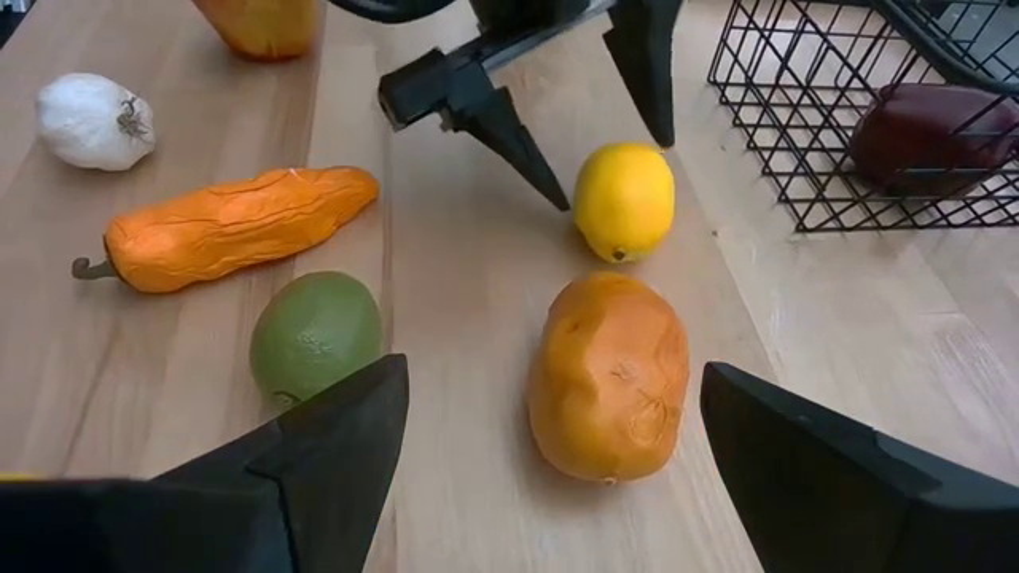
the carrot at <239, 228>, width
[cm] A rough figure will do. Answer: About 4 centimetres
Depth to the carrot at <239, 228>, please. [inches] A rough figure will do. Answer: About 9 inches
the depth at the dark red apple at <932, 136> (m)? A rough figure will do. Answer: About 0.30 metres
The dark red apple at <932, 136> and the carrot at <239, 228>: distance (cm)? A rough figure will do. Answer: About 38 centimetres
